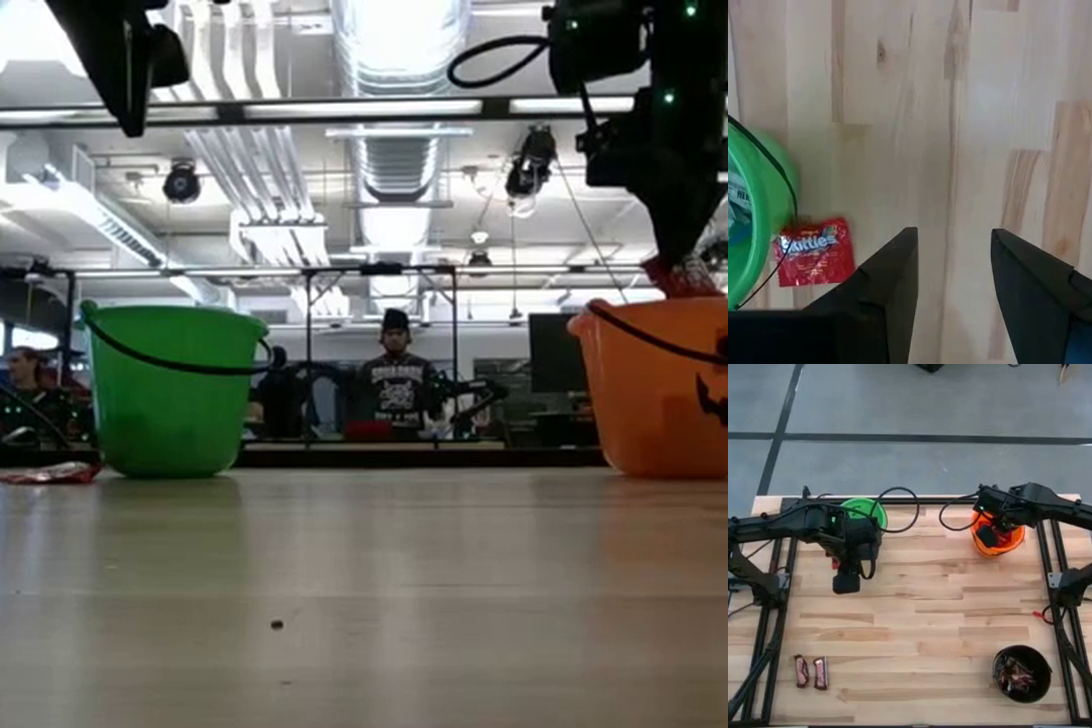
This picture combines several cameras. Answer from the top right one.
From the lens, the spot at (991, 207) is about 33 cm away.
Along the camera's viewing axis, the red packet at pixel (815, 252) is 34 cm out.
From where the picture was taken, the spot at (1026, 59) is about 31 cm away.
